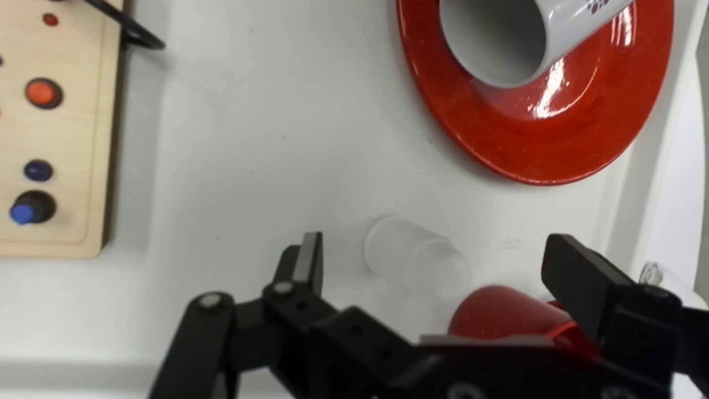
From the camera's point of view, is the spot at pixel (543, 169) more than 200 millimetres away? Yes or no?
yes

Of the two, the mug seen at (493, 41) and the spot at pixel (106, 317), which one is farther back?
the mug seen at (493, 41)

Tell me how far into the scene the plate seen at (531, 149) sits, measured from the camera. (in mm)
~302 millimetres

